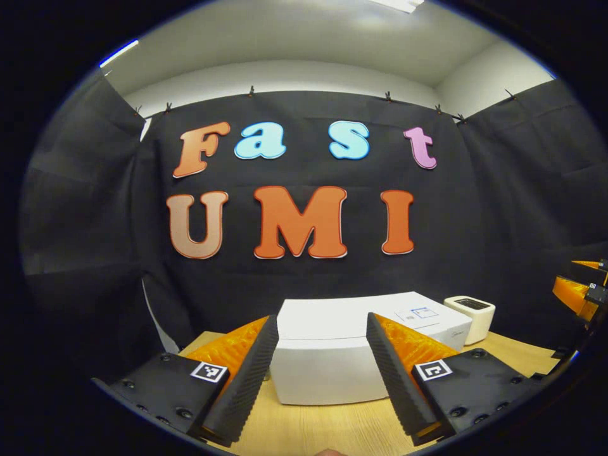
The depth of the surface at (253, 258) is 78.1 cm.
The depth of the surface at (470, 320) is 26.0 cm.
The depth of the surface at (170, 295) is 83.1 cm.
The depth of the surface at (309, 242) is 78.0 cm.
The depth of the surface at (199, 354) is 8.1 cm.
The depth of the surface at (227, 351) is 8.9 cm.
